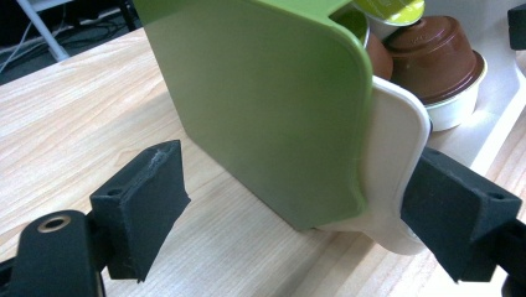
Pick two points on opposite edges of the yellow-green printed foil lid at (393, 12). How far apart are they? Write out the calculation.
Physical size ≈ 2.7 cm
Endpoints: (366, 12), (422, 12)
Apparent size = 422 - 366 = 56 px
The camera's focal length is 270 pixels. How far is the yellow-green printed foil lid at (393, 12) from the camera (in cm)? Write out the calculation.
Distance from the camera = focal length × physical size / apparent size = 270 × 2.7 / 56 = 13.0 cm
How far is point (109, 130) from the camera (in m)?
0.23
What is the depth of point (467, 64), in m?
0.13
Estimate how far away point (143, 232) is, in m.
0.07
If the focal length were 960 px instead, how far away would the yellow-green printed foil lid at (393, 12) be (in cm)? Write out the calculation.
Distance from the camera = focal length × physical size / apparent size = 960 × 2.7 / 56 = 46.3 cm
